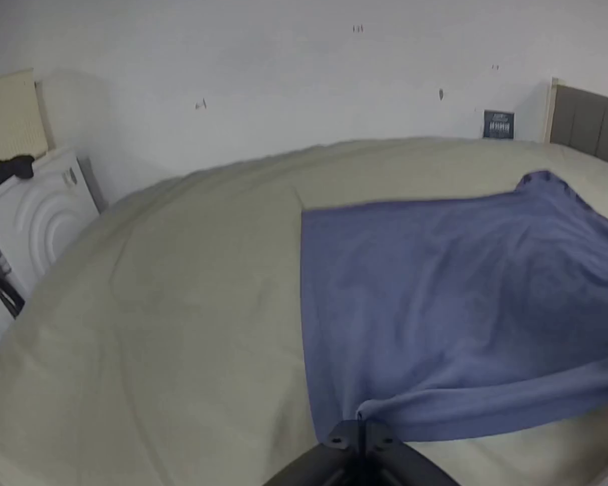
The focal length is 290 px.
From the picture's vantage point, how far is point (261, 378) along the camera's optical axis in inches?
10.63

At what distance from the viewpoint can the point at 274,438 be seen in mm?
213

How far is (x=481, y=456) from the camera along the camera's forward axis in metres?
0.154

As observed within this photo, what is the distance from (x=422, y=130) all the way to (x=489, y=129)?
13.54 inches

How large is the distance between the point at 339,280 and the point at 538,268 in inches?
11.32

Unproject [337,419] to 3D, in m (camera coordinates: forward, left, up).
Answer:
(0.212, -0.025, -0.151)

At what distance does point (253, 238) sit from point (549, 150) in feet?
3.763

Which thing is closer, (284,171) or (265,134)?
(284,171)

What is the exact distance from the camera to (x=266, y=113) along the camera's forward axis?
3.609 feet

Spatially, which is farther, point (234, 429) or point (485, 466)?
point (234, 429)

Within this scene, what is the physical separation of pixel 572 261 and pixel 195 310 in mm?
565

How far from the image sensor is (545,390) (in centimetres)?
15.6

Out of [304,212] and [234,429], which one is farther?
[304,212]

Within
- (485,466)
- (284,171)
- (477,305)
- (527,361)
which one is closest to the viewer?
(485,466)

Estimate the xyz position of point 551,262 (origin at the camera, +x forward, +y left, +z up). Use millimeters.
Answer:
(309, -357, -11)

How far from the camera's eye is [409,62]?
3.222ft

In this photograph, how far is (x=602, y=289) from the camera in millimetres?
241

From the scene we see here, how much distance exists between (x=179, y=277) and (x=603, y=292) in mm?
660

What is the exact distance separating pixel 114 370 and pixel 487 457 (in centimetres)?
45.0

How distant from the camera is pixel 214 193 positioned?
789 millimetres

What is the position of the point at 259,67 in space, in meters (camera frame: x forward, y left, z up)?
(1.008, 0.200, 0.691)

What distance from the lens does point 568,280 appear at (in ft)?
0.898

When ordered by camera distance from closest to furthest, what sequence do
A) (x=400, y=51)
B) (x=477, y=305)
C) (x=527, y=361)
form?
1. (x=527, y=361)
2. (x=477, y=305)
3. (x=400, y=51)
